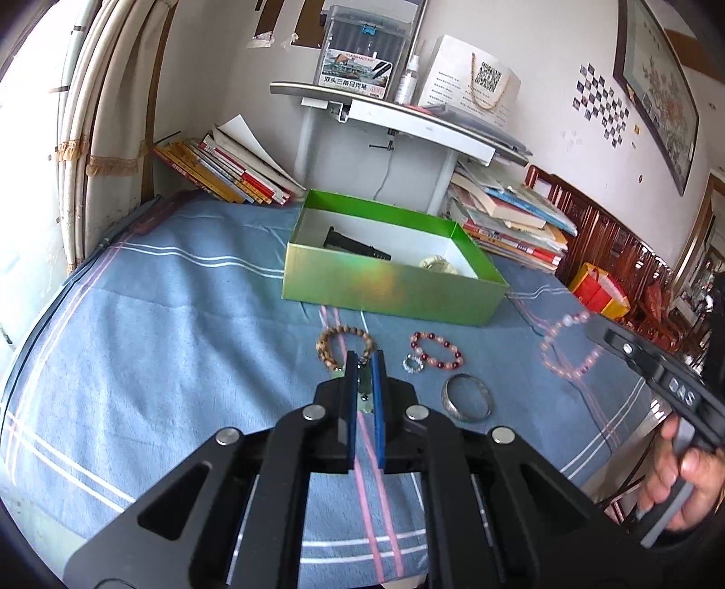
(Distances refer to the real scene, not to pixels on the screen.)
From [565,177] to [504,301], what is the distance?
70.7 centimetres

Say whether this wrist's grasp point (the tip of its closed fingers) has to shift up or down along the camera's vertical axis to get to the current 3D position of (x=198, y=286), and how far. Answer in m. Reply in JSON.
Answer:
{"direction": "up", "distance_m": 0.036}

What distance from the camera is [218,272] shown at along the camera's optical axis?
1.041ft

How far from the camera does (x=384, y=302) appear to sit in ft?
1.067

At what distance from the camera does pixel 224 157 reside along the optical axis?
16.73 inches

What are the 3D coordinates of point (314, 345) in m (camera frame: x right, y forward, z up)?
(-0.047, 0.272, -0.058)

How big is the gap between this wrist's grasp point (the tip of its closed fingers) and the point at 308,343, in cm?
15.3

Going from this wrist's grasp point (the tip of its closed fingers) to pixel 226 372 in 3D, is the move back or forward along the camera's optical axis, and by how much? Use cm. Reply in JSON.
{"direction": "forward", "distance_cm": 8.4}

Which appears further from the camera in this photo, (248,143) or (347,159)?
(347,159)

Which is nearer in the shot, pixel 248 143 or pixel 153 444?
pixel 153 444

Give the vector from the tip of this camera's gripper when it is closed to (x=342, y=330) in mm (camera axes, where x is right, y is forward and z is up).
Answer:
(-20, 167, -11)

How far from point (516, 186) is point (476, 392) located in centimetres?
50.3

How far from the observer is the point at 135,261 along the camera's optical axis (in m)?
0.289

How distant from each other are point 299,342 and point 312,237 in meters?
0.195

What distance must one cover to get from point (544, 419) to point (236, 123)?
2.033 feet

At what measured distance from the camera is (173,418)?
0.164 metres

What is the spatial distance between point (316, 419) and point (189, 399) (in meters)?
0.179

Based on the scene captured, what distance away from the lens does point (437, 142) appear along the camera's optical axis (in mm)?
371

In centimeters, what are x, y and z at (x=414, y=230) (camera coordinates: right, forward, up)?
(9.5, 48.9, 10.2)

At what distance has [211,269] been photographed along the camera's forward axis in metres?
0.319

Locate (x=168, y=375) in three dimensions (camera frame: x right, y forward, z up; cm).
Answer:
(-17.0, 19.2, -7.7)

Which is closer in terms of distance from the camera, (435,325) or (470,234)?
(435,325)

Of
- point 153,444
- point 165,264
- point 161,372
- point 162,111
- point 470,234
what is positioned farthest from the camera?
point 470,234

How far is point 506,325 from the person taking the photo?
1.260ft

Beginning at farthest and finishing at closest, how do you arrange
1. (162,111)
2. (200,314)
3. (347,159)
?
1. (347,159)
2. (162,111)
3. (200,314)

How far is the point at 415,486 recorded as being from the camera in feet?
0.567

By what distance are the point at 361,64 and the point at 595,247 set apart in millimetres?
1258
